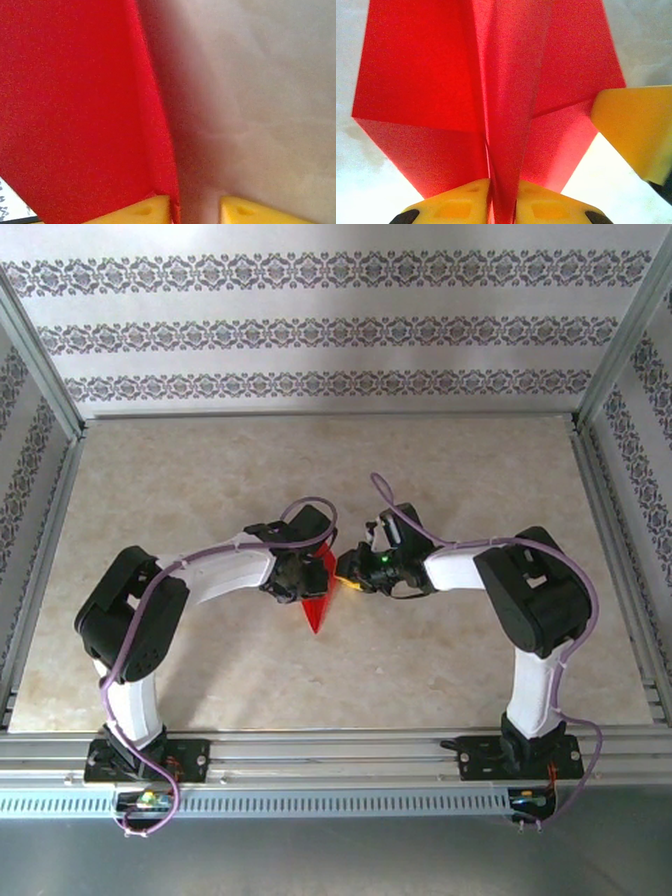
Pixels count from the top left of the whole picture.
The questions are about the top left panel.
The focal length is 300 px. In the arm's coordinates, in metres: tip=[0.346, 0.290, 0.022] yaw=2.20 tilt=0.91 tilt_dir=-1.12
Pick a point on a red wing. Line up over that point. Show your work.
Red wing: pixel (51, 80)
Spot straight below the gripper: (220, 197)
Gap right in the image ~ -0.050 m
Gap up in the image ~ 0.036 m
Image right, in the arm's axes = (cos(yaw), sin(yaw)) = (cos(2.20), sin(2.20)) = (-0.589, 0.808)
Image up, in the arm's axes = (-sin(yaw), cos(yaw)) = (-0.808, -0.589)
Move = gap right * image right + gap up * image up = -0.050 * (-0.589, 0.808) + 0.036 * (-0.808, -0.589) = (0.000, -0.062) m
Target = tip + move = (0.346, 0.290) + (0.000, -0.062) = (0.346, 0.228) m
Length of the move = sqrt(0.000**2 + (-0.062)**2) = 0.062 m
Already lined up (within 0.02 m)? 0.062 >= 0.02, so no
